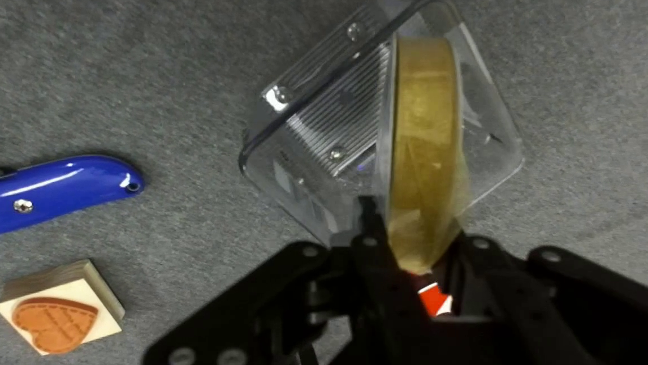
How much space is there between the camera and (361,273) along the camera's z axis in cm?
10.4

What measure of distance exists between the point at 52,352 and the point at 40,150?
13.7 centimetres

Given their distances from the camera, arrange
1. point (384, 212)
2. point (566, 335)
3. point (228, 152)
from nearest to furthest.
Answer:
point (566, 335) < point (384, 212) < point (228, 152)

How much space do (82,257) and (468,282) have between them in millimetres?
243

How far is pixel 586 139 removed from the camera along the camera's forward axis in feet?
1.049

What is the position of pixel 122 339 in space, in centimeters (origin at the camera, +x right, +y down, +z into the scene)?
(-15.1, 11.8, 31.5)

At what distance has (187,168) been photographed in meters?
0.250

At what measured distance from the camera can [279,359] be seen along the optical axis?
0.108 metres

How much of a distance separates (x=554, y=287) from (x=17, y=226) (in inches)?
10.26

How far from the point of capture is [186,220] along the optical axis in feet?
0.889

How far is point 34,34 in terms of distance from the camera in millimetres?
193

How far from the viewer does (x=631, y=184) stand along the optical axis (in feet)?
1.202

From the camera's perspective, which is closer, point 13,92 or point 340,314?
point 340,314

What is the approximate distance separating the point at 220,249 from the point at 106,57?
143mm

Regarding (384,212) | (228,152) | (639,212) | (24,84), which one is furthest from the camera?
(639,212)

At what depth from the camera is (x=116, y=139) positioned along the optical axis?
9.06 inches

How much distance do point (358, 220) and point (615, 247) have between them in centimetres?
39.5

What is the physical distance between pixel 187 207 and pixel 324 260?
0.551 feet

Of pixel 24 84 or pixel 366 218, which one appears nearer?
pixel 366 218

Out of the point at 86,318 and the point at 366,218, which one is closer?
the point at 366,218

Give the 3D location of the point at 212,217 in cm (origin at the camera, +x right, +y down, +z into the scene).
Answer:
(-7.3, 2.3, 27.5)

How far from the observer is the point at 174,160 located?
246 millimetres

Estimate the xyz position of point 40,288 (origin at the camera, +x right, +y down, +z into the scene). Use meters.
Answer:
(-0.170, 0.064, 0.252)
